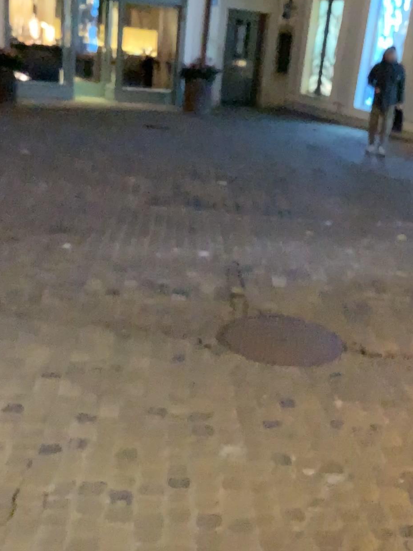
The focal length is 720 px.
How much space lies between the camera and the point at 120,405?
123 inches

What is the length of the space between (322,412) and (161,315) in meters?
1.30

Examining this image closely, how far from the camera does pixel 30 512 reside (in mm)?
2357

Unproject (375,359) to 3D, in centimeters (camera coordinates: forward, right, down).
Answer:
(390, 93, 46)

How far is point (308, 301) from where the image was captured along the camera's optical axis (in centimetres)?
454

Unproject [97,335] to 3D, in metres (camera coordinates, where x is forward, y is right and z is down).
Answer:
(3.85, -0.58, 0.32)

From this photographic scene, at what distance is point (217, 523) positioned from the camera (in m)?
2.39

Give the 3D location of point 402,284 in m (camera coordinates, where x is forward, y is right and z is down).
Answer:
(4.86, 1.34, 0.07)

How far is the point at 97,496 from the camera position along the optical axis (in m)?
2.48

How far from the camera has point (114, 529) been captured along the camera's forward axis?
2302 mm

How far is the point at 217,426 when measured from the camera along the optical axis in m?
3.02

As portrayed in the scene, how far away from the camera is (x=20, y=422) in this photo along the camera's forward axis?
9.57ft

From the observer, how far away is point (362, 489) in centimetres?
266
